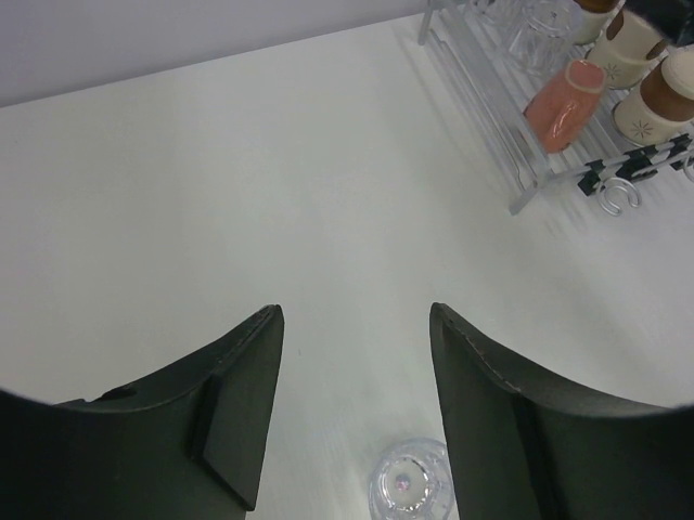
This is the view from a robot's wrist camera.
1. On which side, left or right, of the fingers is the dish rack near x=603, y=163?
right
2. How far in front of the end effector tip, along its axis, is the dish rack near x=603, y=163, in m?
around 0.303 m
